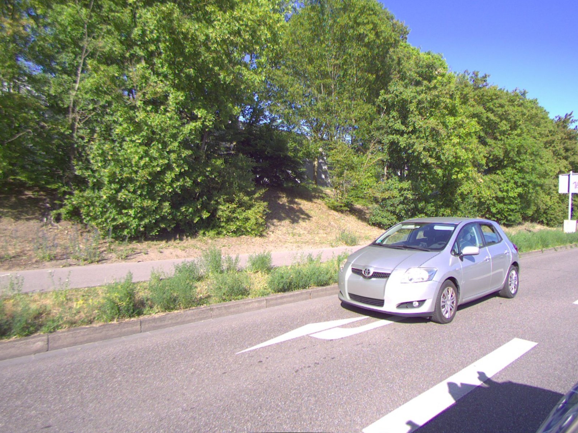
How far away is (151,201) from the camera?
9335 millimetres

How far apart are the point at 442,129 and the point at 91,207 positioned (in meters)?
13.4

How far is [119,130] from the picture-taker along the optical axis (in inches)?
361

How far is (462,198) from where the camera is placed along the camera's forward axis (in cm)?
1964

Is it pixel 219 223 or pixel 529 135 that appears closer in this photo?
pixel 219 223

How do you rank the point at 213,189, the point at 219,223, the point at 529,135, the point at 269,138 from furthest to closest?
the point at 529,135 → the point at 269,138 → the point at 213,189 → the point at 219,223

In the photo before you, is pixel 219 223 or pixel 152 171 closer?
pixel 152 171

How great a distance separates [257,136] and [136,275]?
36.8 feet

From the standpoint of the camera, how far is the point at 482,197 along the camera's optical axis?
21.0 meters

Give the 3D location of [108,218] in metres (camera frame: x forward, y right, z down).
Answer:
(9.03, -4.51, 0.06)

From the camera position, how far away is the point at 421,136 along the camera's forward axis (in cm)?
1791

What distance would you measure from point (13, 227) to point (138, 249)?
9.60 ft

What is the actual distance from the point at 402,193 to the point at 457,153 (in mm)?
3765

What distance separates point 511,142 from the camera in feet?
80.2

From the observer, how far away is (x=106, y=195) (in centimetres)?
878

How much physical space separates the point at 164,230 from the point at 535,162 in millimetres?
25975

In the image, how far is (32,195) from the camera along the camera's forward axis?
404 inches

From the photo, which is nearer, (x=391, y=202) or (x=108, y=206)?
(x=108, y=206)

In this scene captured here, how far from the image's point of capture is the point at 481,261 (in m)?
5.76

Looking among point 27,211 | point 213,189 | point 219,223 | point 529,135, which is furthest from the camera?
point 529,135

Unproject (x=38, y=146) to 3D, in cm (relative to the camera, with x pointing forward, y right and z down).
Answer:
(903, -627, -168)

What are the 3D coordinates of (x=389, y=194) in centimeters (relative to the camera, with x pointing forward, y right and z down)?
(1625, 459, -95)

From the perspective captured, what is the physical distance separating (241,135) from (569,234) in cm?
1733
